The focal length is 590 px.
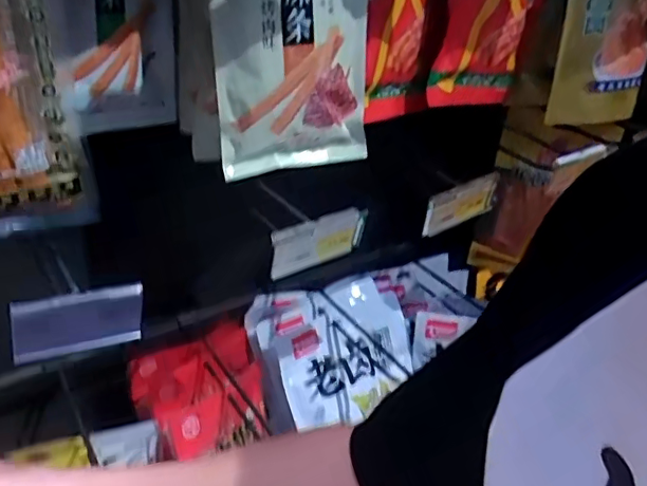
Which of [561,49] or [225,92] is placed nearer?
[225,92]

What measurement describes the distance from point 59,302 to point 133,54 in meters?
0.25

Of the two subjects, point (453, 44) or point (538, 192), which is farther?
point (538, 192)

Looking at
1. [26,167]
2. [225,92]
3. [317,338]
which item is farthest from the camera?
[317,338]

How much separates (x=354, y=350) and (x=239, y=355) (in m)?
0.16

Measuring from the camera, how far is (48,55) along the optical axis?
0.35m

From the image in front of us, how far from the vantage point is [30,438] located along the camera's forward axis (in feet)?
2.33

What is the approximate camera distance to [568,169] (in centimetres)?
65.1

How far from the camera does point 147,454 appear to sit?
25.37 inches

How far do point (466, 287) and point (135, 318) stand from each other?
61.9 cm

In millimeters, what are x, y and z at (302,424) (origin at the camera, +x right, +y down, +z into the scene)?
(-27, 238, 780)

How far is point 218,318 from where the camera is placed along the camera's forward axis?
0.79 m

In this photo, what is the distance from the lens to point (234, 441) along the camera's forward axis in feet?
2.39

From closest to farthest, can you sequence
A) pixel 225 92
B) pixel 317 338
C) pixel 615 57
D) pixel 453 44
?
pixel 225 92
pixel 453 44
pixel 615 57
pixel 317 338

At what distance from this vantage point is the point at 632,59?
2.349ft

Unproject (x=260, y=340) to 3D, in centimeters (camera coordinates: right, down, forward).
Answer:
(-8.5, 13.2, 80.2)

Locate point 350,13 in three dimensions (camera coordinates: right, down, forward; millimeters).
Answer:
(24, -205, 527)

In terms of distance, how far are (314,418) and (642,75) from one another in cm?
60.4

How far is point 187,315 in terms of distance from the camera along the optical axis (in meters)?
0.76

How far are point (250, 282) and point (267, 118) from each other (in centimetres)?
32.4

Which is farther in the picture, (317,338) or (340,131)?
(317,338)

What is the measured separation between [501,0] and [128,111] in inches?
16.35

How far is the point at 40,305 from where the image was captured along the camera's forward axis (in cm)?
36.6
